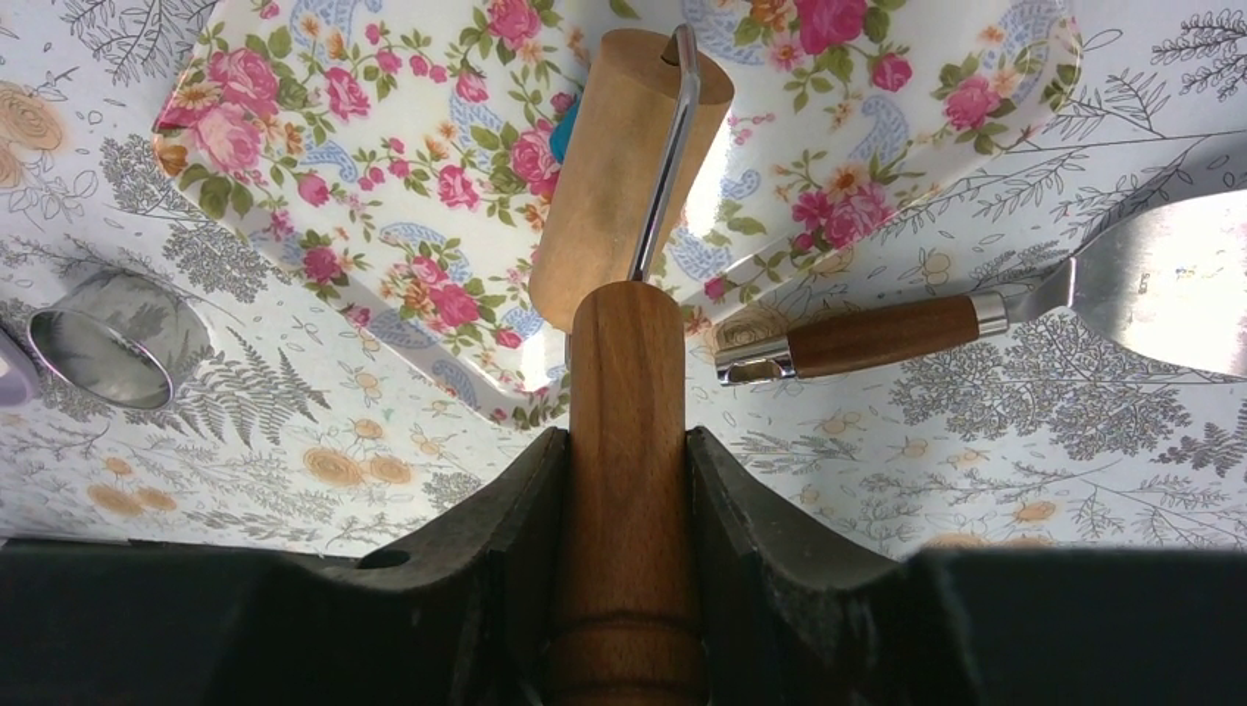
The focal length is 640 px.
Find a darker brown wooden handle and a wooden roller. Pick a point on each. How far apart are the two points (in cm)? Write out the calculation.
Darker brown wooden handle: pixel (881, 337), depth ≈ 27.4 cm
Wooden roller: pixel (594, 219), depth ≈ 18.8 cm
Gap in the image plane ≈ 12.3 cm
Depth gap = 27.4 - 18.8 = 8.6 cm
Distance = √(gap in the image plane² + depth gap²) = √(12.3² + 8.6²) = 15.0 cm
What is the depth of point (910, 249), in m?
0.266
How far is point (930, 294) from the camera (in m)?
0.280
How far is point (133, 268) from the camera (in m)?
0.326
